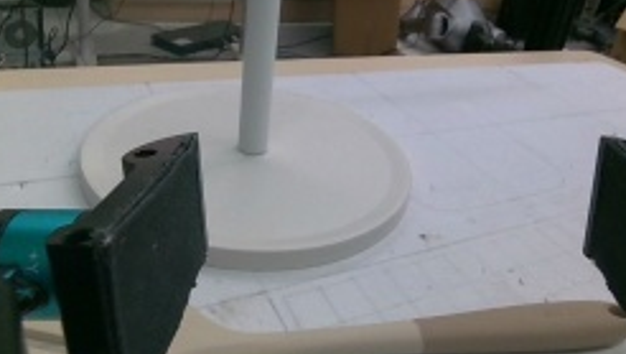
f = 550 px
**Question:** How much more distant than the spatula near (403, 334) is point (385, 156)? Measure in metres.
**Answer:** approx. 0.136 meters

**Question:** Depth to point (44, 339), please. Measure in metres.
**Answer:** approx. 0.225 meters

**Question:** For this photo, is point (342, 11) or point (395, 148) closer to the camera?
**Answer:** point (395, 148)

